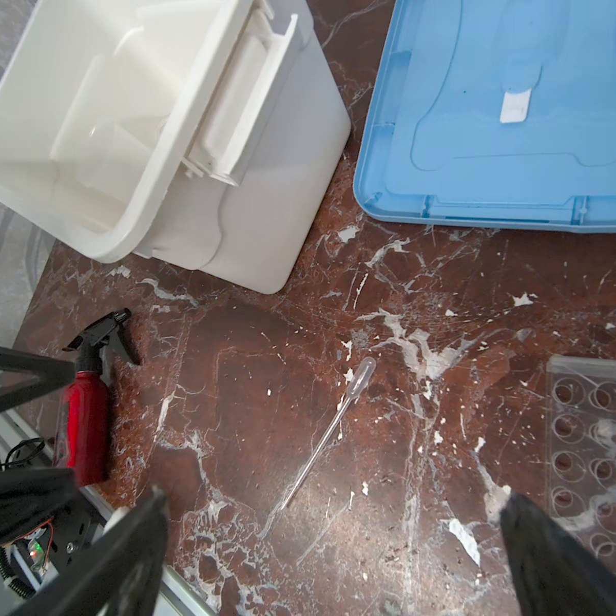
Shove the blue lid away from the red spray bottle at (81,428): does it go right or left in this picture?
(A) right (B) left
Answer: (A) right
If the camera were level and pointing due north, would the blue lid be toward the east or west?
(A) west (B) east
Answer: (B) east
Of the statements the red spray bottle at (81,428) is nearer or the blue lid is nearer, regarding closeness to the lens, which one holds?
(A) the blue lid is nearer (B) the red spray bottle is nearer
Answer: (A) the blue lid is nearer
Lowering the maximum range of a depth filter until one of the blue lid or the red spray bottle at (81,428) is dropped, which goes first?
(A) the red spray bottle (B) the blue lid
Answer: (A) the red spray bottle
